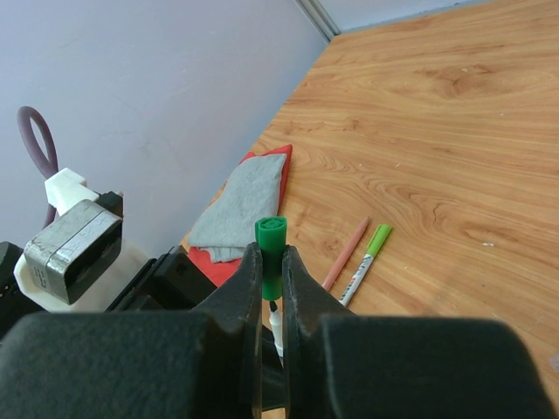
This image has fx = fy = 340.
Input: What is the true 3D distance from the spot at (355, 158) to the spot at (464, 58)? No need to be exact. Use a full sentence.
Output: The distance of the spot at (355, 158) from the spot at (464, 58) is about 20 cm.
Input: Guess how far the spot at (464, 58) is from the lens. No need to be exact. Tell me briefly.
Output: The camera depth at the spot at (464, 58) is 47 cm.
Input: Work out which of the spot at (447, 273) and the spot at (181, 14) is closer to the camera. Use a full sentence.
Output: In the depth comparison of the spot at (447, 273) and the spot at (181, 14), the closer one is the spot at (447, 273).
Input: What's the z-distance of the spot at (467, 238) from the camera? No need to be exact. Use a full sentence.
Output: The distance between the lens and the spot at (467, 238) is 33 cm.
